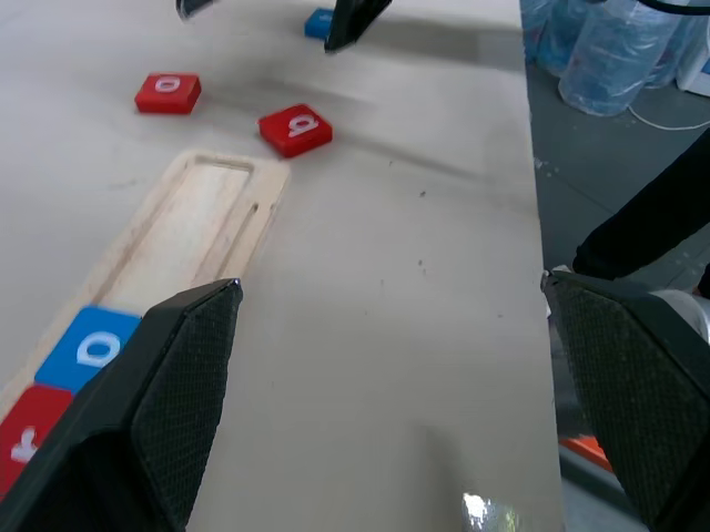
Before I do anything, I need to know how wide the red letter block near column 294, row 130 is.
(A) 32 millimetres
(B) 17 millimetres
(A)
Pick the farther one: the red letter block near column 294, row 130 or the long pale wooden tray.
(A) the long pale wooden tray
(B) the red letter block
(B)
